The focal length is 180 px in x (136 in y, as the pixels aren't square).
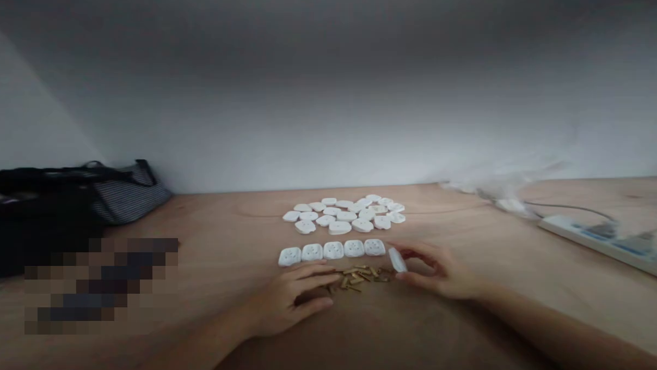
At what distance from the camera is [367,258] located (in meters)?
0.322

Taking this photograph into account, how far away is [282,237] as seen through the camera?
0.400m

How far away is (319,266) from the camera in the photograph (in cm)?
28.9

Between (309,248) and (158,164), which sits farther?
(158,164)

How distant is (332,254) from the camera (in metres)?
0.339

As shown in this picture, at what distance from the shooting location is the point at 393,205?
494mm

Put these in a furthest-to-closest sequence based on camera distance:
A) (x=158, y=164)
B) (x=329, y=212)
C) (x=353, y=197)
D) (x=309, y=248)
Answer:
(x=158, y=164), (x=353, y=197), (x=329, y=212), (x=309, y=248)

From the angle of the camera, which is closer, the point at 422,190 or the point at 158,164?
the point at 422,190

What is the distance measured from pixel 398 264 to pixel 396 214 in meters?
0.213

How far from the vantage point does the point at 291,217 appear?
0.472m

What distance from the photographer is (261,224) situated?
455 millimetres

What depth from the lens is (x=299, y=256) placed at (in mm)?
343

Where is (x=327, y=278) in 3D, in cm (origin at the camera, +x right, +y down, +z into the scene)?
(-0.1, 18.5, 26.7)

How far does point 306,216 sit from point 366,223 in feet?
0.513

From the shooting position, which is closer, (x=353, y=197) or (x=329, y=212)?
(x=329, y=212)

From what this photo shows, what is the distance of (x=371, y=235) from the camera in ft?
1.238

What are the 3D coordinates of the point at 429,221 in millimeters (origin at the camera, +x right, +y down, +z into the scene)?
(249, 121, 410)

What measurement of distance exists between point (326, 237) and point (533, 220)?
49.9cm

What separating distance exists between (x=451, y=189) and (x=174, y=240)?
0.782 m

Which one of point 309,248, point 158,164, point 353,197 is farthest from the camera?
point 158,164

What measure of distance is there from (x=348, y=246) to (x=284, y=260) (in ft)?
0.402

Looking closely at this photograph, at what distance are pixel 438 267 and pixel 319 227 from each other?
25.8cm

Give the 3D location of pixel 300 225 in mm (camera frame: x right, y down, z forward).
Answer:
(-64, 127, 429)
